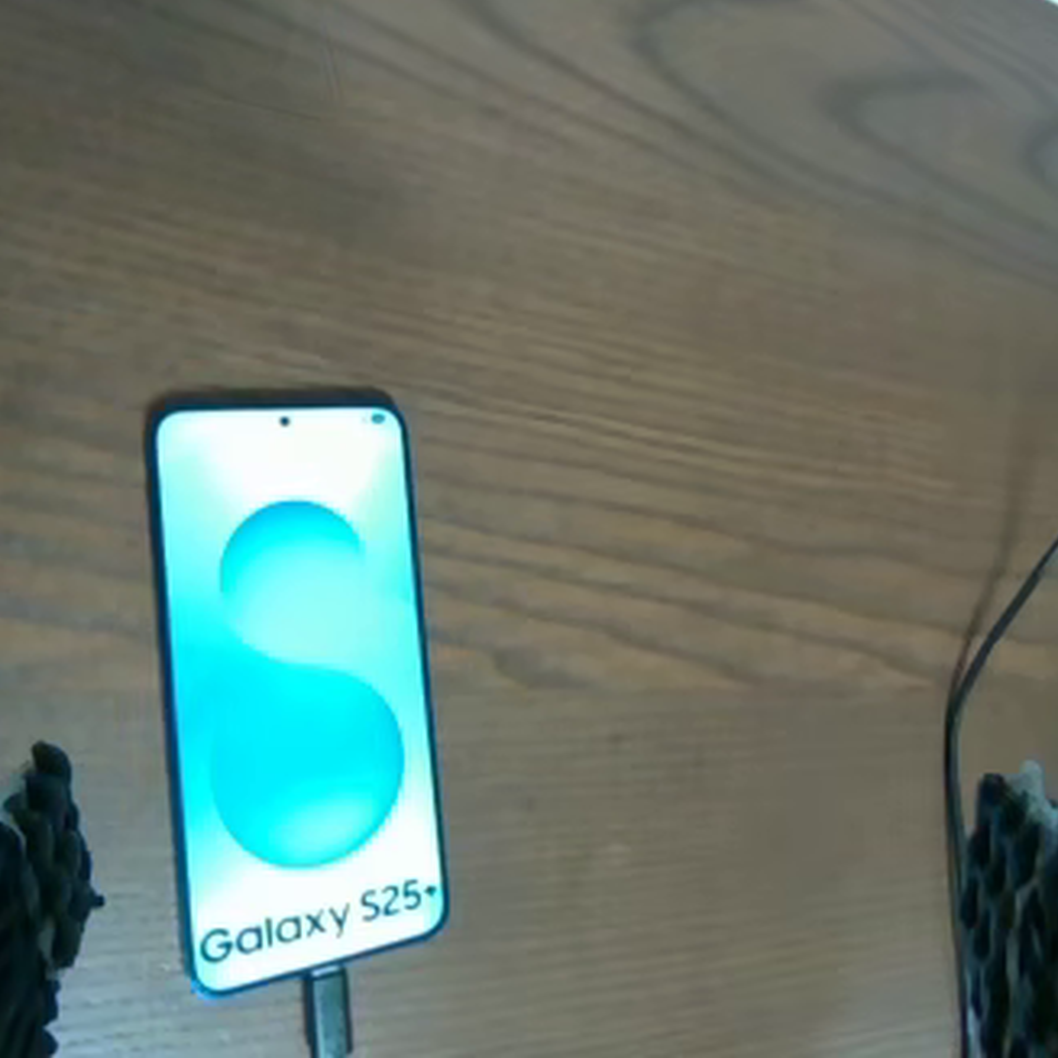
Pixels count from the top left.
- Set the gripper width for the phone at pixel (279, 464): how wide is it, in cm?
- 7.4cm.
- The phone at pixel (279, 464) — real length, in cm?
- 16.0cm.
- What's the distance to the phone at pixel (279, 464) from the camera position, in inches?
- 11.7in.
